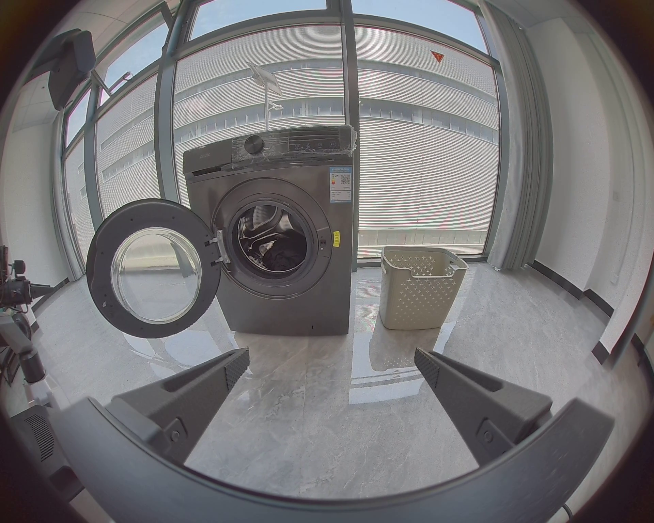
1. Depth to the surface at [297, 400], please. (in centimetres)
51.7 cm.
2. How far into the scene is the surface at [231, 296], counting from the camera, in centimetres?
69.9 cm.
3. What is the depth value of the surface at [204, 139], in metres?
1.027 m.
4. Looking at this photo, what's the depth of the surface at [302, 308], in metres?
0.716 m.
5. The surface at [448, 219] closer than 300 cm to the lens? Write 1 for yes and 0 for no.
1
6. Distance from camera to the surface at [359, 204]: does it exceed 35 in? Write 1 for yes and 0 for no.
1
